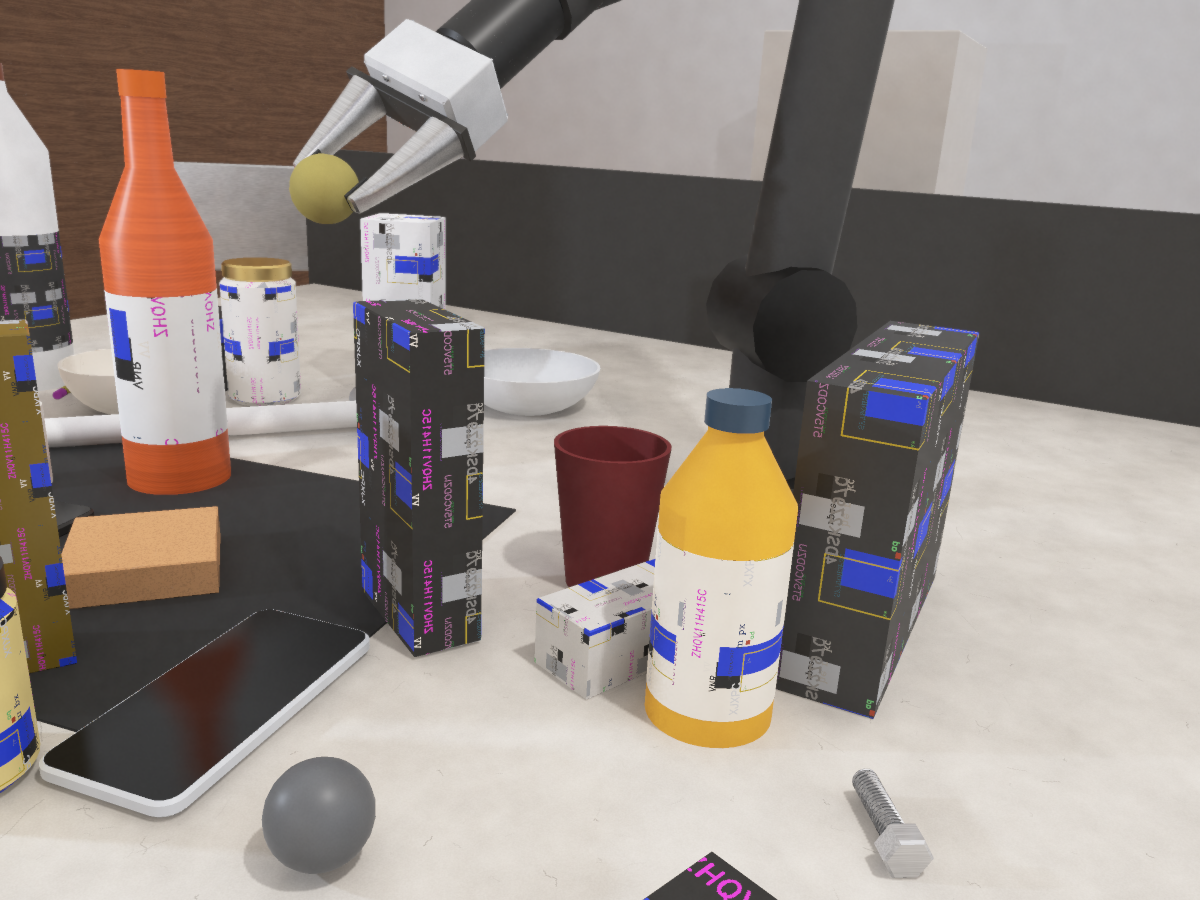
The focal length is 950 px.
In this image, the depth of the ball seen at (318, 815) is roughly 35 cm.
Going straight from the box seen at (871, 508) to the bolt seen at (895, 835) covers 15 cm.
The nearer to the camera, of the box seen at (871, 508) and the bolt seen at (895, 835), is the bolt.
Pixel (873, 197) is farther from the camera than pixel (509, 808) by 75 cm.
